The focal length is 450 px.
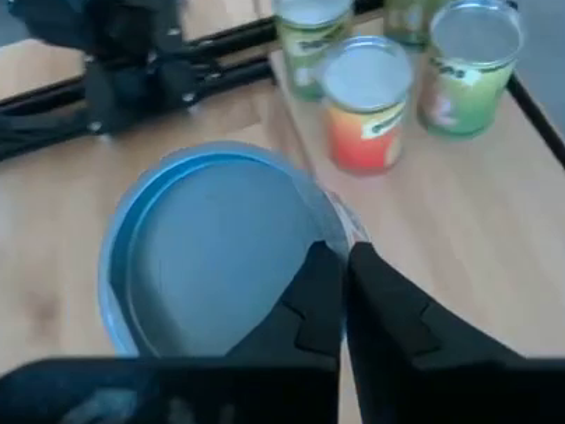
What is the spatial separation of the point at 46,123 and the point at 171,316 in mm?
459

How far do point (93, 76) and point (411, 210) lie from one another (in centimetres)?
38.5

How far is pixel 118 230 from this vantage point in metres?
0.142

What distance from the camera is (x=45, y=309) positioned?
440 millimetres

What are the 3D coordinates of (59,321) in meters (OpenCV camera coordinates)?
(-0.210, 0.102, 0.433)

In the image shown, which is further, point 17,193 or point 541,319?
point 17,193

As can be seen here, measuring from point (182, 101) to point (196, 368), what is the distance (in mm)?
498

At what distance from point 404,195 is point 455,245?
0.059 m

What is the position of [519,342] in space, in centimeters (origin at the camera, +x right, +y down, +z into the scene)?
(17.1, 9.3, 32.2)

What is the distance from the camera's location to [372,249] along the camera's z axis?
4.07 inches

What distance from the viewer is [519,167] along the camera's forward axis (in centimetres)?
37.8

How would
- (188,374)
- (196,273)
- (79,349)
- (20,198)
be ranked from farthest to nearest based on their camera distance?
(20,198) → (79,349) → (196,273) → (188,374)

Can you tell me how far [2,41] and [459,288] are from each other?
2.263m

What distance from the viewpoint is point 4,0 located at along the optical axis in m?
2.086

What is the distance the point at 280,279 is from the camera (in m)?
0.127

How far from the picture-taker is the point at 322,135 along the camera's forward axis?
1.393 ft

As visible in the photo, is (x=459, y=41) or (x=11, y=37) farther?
(x=11, y=37)

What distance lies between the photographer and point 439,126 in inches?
15.57

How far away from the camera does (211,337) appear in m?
0.132

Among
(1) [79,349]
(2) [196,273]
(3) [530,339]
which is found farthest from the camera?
(1) [79,349]

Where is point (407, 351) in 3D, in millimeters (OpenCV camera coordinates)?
(17, 19, 62)

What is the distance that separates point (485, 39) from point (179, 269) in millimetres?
299

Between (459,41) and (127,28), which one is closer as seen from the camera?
(459,41)
